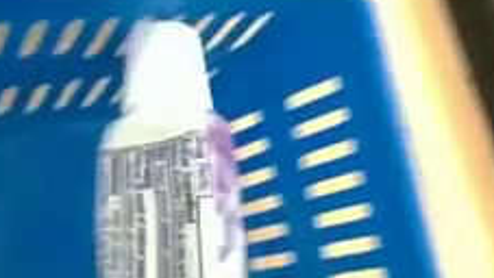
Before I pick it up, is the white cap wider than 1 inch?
No.

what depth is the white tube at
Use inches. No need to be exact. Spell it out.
Five inches.

